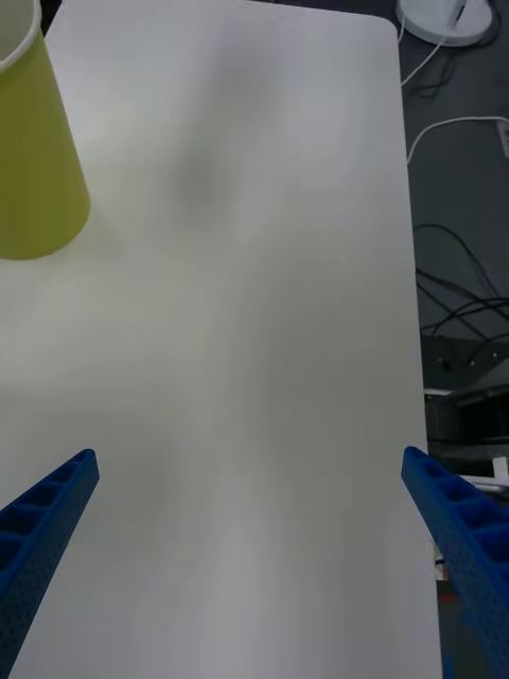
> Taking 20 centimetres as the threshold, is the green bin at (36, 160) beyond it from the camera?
Yes.
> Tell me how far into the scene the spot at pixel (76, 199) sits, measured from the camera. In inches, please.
Around 19.9 inches.
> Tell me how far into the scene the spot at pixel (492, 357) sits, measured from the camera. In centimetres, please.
Around 109.3 centimetres.
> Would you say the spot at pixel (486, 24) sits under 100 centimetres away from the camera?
No.
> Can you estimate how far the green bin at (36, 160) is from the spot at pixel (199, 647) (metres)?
Around 0.482 metres.
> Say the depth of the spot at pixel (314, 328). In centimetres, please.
Around 49.7 centimetres.
